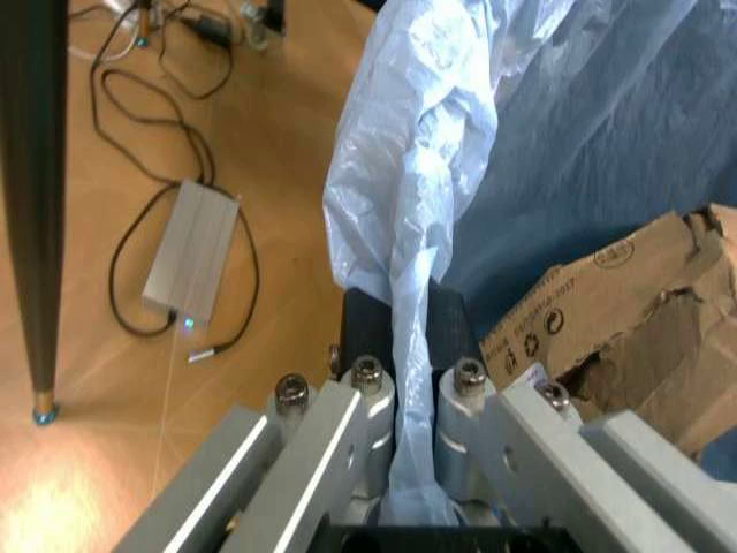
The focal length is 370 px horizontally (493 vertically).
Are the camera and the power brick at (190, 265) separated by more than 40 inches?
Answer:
No.
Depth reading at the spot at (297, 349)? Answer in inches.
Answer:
~35.2 inches.
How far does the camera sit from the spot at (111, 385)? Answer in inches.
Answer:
~27.2 inches.
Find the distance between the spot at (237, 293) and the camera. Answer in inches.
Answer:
~34.5 inches.
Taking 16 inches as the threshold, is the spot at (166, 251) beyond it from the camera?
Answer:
Yes.
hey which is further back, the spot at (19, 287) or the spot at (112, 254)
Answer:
The spot at (112, 254).
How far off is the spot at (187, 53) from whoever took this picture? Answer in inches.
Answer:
~41.8 inches.
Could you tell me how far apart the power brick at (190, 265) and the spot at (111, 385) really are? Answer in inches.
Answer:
~8.9 inches.
